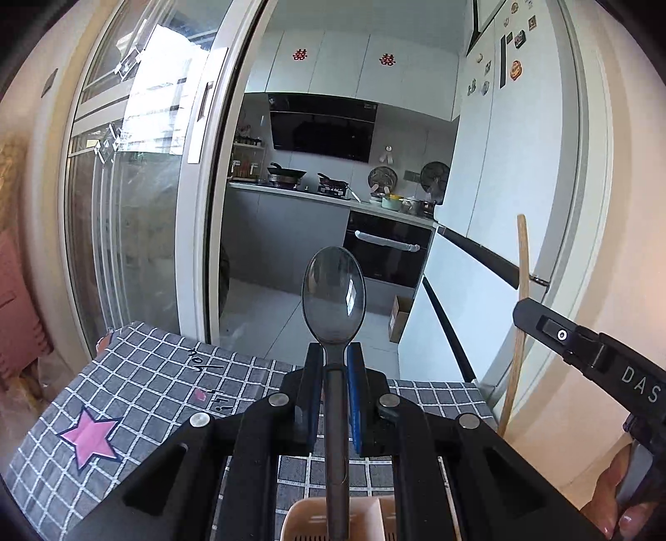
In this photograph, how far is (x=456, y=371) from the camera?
655mm

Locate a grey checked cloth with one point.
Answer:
[158,387]

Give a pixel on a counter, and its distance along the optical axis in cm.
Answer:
(369,207), 170.4 cm

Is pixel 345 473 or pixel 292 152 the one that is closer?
pixel 345 473

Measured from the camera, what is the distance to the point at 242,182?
6.246 feet

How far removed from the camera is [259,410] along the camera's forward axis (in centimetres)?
7.1

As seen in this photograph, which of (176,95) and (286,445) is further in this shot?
(176,95)

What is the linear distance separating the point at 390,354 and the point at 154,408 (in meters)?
1.379

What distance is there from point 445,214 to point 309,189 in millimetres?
1338

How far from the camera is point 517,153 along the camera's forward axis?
0.485 meters

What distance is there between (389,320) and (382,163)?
1.321 m

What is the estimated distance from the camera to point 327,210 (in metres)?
1.741

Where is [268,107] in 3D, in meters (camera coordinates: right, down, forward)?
(-0.623, -1.632, 1.892)

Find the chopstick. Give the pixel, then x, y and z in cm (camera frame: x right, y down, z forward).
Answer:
(524,258), at (12.0, -1.7, 13.1)

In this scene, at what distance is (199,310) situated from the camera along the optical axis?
44.4 centimetres

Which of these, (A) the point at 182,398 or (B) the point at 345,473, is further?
(A) the point at 182,398

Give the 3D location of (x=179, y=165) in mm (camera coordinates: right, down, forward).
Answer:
(-279, -213, 360)

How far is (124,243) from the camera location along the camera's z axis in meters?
0.472

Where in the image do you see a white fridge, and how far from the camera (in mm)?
(499, 187), 593 mm

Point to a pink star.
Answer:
(92,435)

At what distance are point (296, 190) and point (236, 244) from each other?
642 millimetres

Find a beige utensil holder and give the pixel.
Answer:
[376,520]

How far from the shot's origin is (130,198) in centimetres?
42.1
